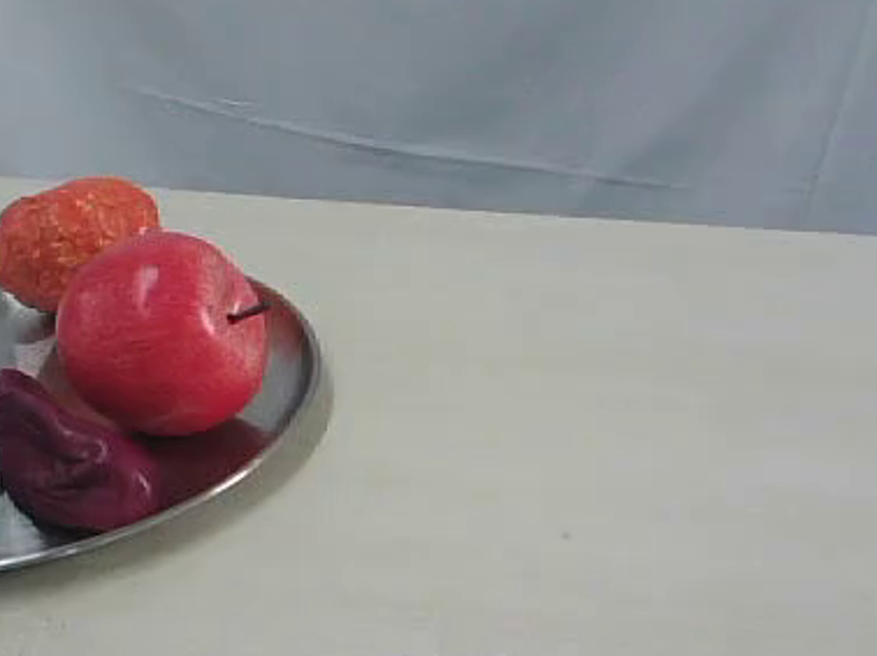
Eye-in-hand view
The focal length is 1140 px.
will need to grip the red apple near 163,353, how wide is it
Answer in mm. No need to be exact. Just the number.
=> 80
